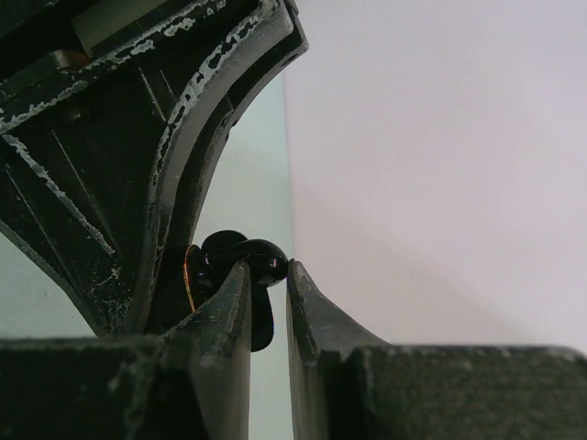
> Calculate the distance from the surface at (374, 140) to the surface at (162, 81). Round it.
Taking depth into account, the surface at (374, 140) and the surface at (162, 81) are 0.73 metres apart.
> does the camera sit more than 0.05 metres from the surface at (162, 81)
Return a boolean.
True
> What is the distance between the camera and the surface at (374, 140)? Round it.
The surface at (374, 140) lies at roughly 0.79 metres from the camera.
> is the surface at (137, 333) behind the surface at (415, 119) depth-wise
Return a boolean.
False
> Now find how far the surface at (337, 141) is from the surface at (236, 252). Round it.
The distance of the surface at (236, 252) from the surface at (337, 141) is about 0.70 metres.
